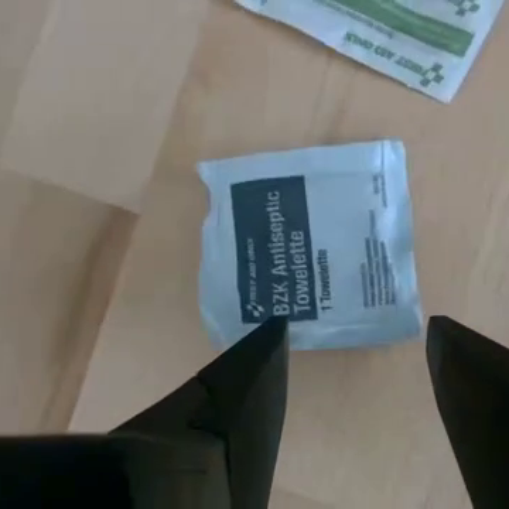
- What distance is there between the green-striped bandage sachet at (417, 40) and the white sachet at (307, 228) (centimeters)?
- Around 5.6cm, point to point.
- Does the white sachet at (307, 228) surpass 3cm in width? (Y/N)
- Y
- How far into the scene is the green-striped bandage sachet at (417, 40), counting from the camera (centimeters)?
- 11.8cm, roughly.
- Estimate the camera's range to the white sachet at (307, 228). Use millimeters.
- I'd say 118mm.
